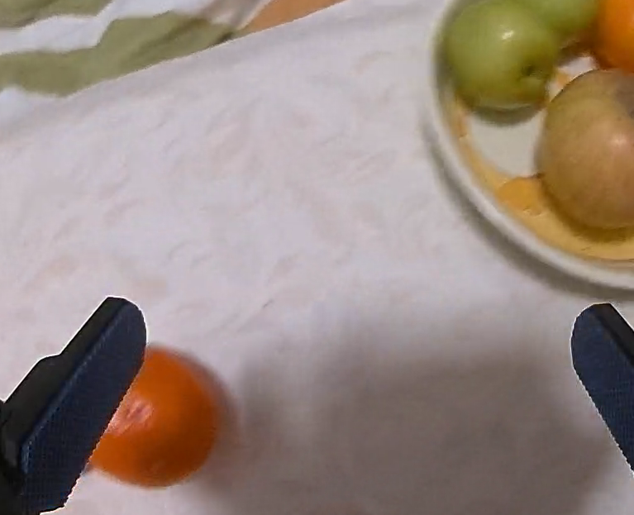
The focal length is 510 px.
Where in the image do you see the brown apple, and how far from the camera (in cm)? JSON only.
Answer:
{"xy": [619, 147], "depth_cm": 16.5}

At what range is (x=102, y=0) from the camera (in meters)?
0.506

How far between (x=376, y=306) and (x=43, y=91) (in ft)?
1.429

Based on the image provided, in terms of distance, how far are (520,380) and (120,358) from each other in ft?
0.553

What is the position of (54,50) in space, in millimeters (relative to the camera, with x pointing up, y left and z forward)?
(219, 306, 490)

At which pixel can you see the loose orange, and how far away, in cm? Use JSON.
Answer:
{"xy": [163, 426], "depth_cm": 16.9}

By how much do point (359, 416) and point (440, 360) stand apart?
0.136 feet

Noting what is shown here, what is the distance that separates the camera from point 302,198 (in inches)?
9.22

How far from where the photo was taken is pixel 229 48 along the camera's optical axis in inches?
10.68

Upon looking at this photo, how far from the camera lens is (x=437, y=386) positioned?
0.207 m

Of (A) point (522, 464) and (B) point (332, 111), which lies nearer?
(A) point (522, 464)

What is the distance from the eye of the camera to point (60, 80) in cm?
46.2

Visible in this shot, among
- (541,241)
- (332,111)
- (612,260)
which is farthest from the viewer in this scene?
(332,111)

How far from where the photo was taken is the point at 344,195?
234mm

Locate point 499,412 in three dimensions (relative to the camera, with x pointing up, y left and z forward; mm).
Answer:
(-69, -76, 202)

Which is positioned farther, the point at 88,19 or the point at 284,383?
the point at 88,19

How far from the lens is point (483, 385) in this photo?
0.206 m

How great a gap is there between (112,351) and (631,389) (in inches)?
3.98

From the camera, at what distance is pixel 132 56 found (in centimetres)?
42.0
